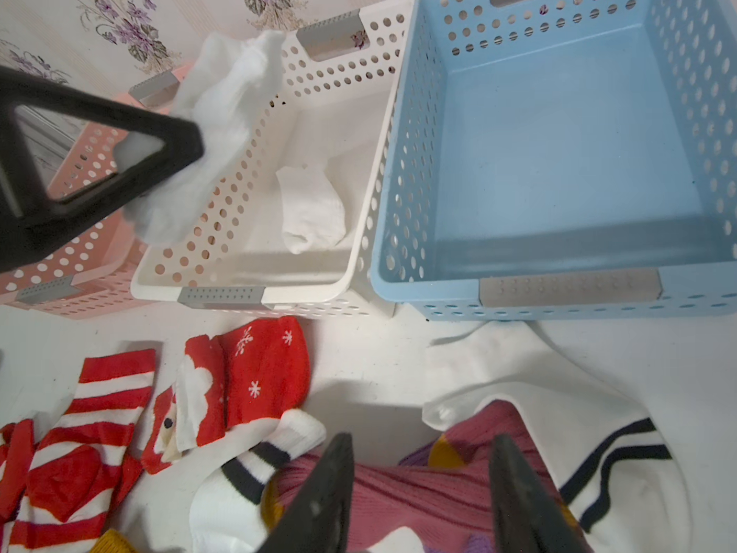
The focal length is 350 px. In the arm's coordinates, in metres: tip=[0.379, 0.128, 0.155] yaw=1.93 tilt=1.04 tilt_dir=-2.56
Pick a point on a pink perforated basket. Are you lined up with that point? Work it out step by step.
Pink perforated basket: at (74, 284)
Spot straight below the gripper: (499, 467)
Gap right in the image ~ -0.354 m
Gap up in the image ~ 0.130 m
Image right, in the arm's axes = (cos(yaw), sin(yaw)) = (cos(1.93), sin(1.93)) = (-0.352, 0.936)
Image up, in the arm's axes = (-sin(yaw), cos(yaw)) = (-0.936, -0.352)
Move = gap right * image right + gap up * image up = -0.354 * (-0.352, 0.936) + 0.130 * (-0.936, -0.352) = (0.003, -0.377) m
Goal = tip + move = (0.379, 0.128) + (0.003, -0.377) = (0.382, -0.249) m
Distance to move = sqrt(0.003**2 + (-0.377)**2) = 0.377 m
Lined up (within 0.02 m)? 0.377 >= 0.02, so no
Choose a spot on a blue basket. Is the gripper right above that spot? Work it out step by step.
Blue basket: at (601, 181)
Spot straight below the gripper: (499, 467)
Gap right in the image ~ 0.099 m
Gap up in the image ~ 0.180 m
Image right, in the arm's axes = (cos(yaw), sin(yaw)) = (cos(1.93), sin(1.93)) = (-0.352, 0.936)
Image up, in the arm's axes = (-sin(yaw), cos(yaw)) = (-0.936, -0.352)
Move = gap right * image right + gap up * image up = 0.099 * (-0.352, 0.936) + 0.180 * (-0.936, -0.352) = (-0.203, 0.029) m
Goal = tip + move = (0.379, 0.128) + (-0.203, 0.029) = (0.176, 0.157) m
Distance to move = sqrt((-0.203)**2 + 0.029**2) = 0.205 m
Lined up (within 0.02 m)? 0.205 >= 0.02, so no
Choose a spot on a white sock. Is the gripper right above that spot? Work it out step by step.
White sock: at (224, 515)
Spot straight below the gripper: (499, 467)
Gap right in the image ~ -0.163 m
Gap up in the image ~ -0.026 m
Image right, in the arm's axes = (cos(yaw), sin(yaw)) = (cos(1.93), sin(1.93)) = (-0.352, 0.936)
Image up, in the arm's axes = (-sin(yaw), cos(yaw)) = (-0.936, -0.352)
Move = gap right * image right + gap up * image up = -0.163 * (-0.352, 0.936) + (-0.026) * (-0.936, -0.352) = (0.082, -0.143) m
Goal = tip + move = (0.379, 0.128) + (0.082, -0.143) = (0.461, -0.015) m
Distance to move = sqrt(0.082**2 + (-0.143)**2) = 0.165 m
Lined up (within 0.02 m)? 0.165 >= 0.02, so no
